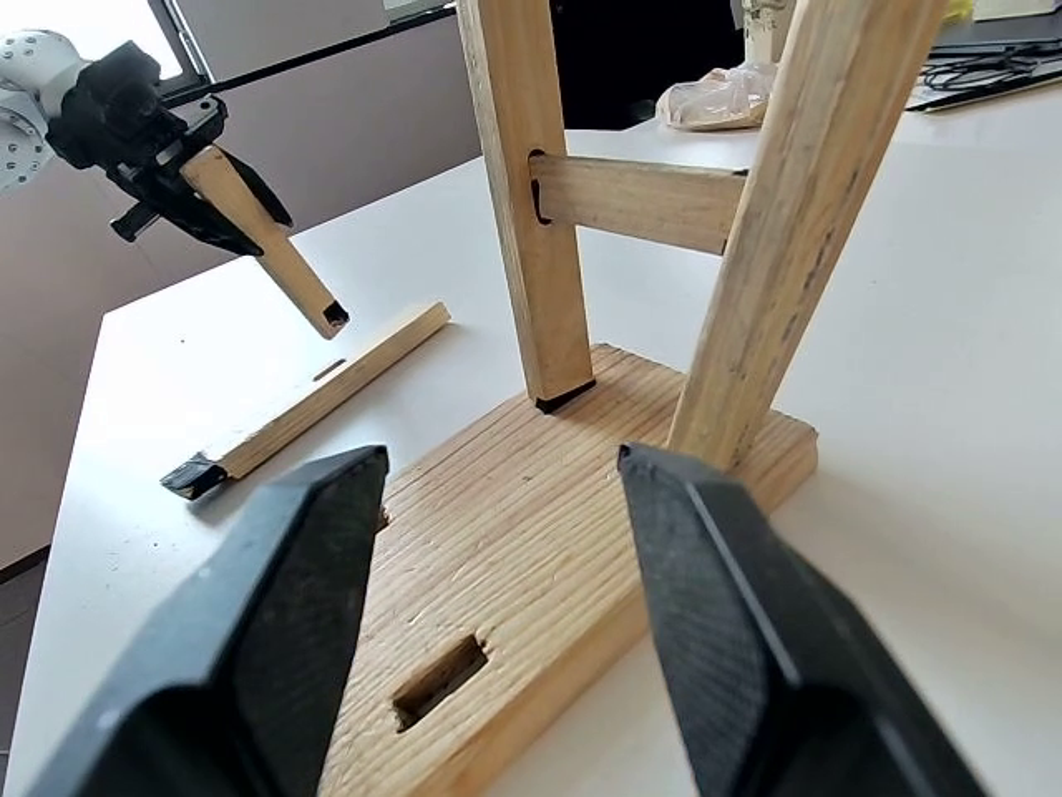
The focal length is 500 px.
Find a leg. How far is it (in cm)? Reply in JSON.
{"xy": [853, 58], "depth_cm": 11.0}
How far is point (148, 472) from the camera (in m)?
0.37
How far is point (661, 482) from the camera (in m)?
0.08
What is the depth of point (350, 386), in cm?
36.9
